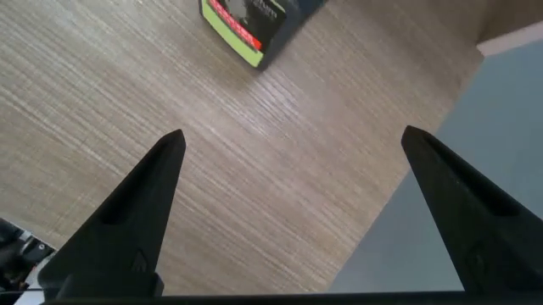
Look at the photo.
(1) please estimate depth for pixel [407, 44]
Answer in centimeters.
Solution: 23.6 centimetres
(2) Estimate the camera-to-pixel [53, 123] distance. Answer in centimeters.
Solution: 17.9 centimetres
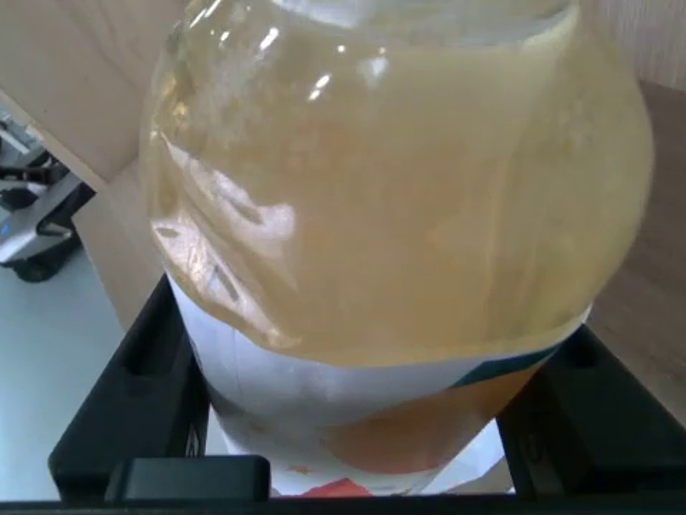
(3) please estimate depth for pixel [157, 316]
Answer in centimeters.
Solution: 8.8 centimetres
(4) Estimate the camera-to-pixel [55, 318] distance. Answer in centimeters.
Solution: 149.6 centimetres
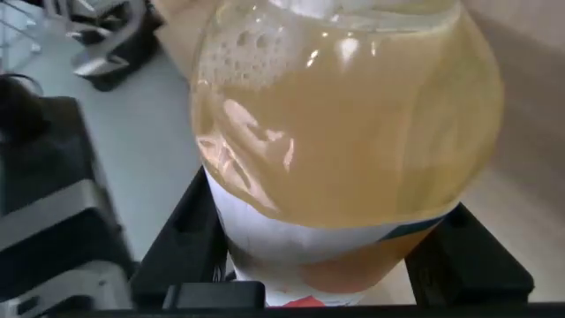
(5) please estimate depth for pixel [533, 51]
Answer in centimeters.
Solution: 43.7 centimetres
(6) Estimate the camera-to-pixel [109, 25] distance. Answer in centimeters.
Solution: 169.2 centimetres
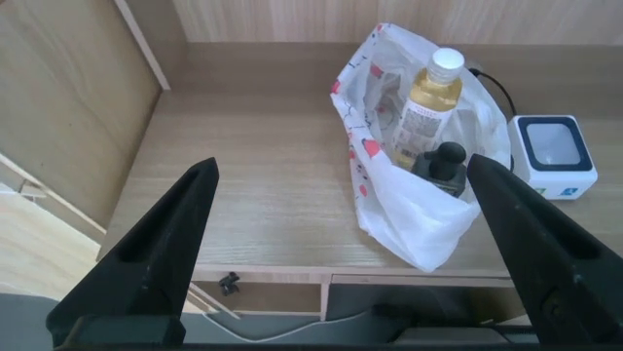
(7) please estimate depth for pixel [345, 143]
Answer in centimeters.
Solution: 52.5 centimetres
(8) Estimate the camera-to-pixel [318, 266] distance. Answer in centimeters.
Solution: 41.8 centimetres
